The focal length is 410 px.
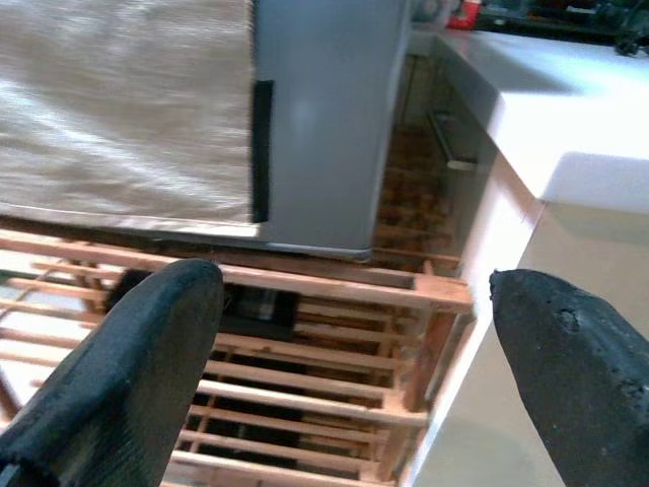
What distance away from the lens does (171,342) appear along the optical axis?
72 mm

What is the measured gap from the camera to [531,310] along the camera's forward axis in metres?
0.083

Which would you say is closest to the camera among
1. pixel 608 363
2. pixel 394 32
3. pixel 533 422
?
pixel 608 363

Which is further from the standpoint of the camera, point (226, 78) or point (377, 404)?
point (377, 404)

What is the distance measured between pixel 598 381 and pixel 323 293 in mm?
327

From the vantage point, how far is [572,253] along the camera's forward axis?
297mm

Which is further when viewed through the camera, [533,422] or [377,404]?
[377,404]

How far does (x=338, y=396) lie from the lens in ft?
1.759

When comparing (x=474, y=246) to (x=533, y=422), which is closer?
(x=533, y=422)

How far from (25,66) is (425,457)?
0.562 meters

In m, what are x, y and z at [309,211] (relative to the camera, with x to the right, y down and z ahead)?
(-0.013, -0.022, 0.356)

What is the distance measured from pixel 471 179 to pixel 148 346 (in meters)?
0.417

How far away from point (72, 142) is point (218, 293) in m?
0.310

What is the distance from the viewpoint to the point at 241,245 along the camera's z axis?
0.382m

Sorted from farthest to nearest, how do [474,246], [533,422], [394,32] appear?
[474,246] → [394,32] → [533,422]

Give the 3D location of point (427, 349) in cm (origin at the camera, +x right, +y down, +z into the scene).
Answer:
(10.7, 11.7, 42.8)

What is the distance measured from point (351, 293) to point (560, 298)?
1.026 ft

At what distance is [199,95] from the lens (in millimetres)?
303

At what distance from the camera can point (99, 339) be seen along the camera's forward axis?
63 millimetres

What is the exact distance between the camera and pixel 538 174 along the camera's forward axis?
262mm

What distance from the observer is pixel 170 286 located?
76mm

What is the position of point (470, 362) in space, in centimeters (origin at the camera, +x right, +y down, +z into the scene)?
(13.6, 11.7, 38.4)

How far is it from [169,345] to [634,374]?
0.241 ft
